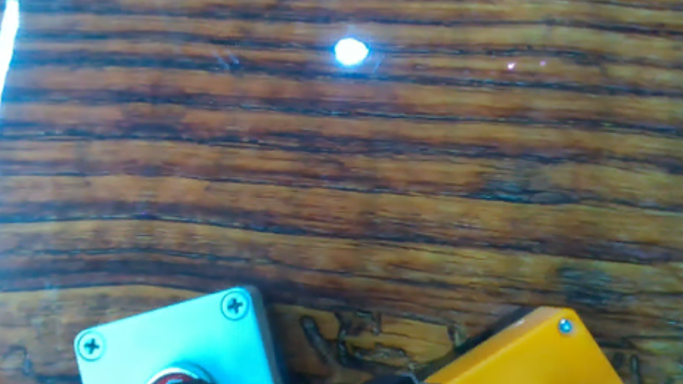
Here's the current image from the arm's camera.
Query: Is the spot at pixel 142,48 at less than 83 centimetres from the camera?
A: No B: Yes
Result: B
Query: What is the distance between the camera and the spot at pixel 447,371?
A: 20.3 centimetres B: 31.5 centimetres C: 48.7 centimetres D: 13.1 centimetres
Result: B
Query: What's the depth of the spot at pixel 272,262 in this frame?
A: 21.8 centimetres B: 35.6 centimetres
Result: B
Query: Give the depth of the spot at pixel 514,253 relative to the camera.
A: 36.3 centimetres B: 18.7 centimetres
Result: A
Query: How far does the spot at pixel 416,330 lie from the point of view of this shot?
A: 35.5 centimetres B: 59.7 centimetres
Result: A
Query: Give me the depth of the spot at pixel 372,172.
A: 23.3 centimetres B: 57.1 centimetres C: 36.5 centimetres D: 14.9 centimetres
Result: C
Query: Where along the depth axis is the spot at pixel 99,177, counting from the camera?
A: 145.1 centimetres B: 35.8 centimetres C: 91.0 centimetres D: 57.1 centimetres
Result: B
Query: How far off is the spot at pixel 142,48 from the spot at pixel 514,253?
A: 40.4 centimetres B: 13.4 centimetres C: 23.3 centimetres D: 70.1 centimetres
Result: C
